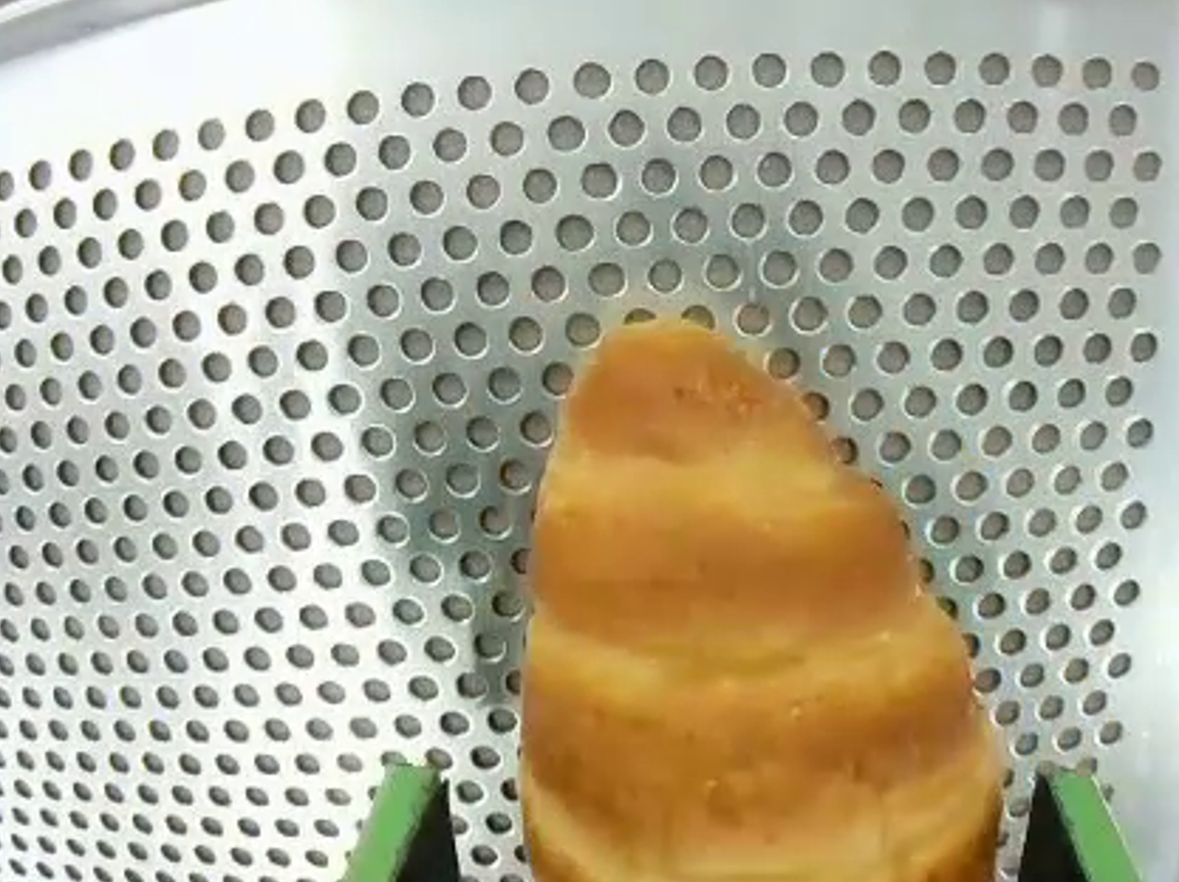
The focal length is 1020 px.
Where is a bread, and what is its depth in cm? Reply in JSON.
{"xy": [750, 710], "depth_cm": 11.8}
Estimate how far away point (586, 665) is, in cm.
12.2
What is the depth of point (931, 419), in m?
0.151
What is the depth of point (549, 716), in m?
0.127
